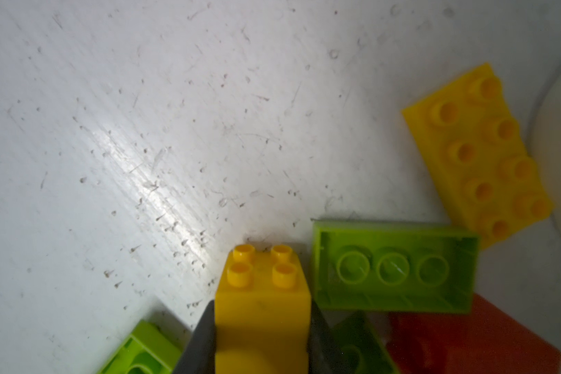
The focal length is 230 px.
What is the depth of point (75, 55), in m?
0.098
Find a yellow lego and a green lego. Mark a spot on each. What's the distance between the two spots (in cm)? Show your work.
Yellow lego: at (463, 125), depth ≈ 9.1 cm
Green lego: at (381, 266), depth ≈ 9.7 cm
Gap across the image ≈ 6.1 cm
Depth gap = 9.7 − 9.1 = 0.6 cm
Straight-line distance = √(gap across the image² + depth gap²) = √(6.1² + 0.6²) = 6.1 cm
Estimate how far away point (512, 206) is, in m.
0.093
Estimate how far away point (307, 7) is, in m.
0.094
